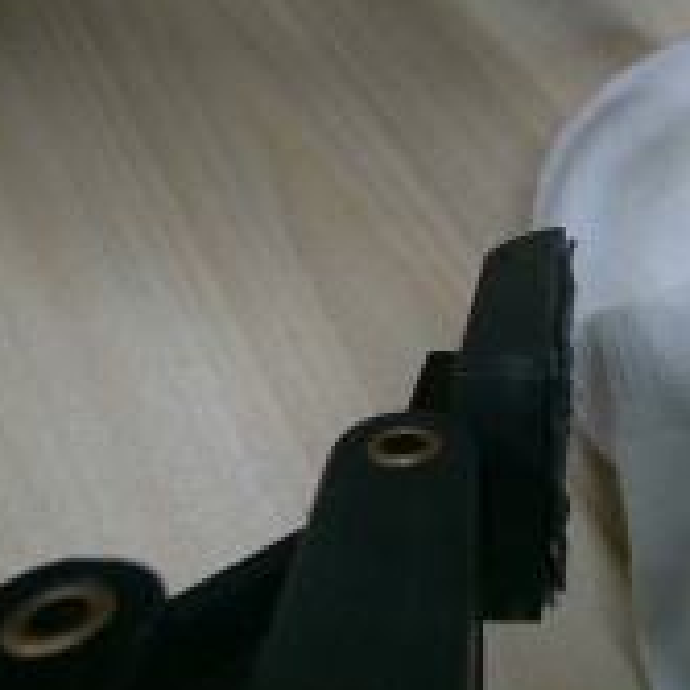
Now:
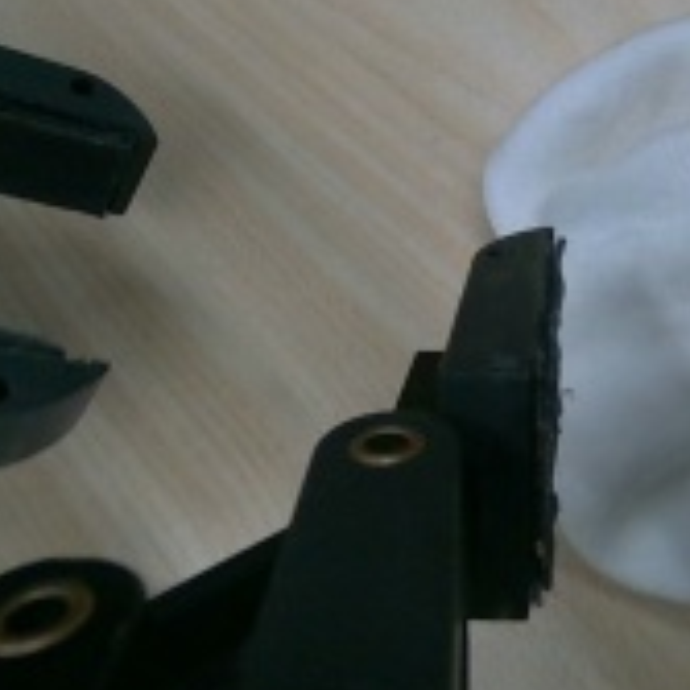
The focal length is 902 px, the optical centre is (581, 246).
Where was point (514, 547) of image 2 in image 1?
on the gripper
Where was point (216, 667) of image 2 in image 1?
on the gripper
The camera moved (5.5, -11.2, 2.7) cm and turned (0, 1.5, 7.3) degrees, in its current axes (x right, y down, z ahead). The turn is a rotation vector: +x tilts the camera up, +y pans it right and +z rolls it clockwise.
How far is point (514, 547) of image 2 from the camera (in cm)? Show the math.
Match in image 1: it moves with the camera, so can't triangulate
Estimated depth ≈ 7.1 cm
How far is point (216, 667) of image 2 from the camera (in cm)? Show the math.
Match in image 1: it moves with the camera, so can't triangulate
Estimated depth ≈ 5.9 cm
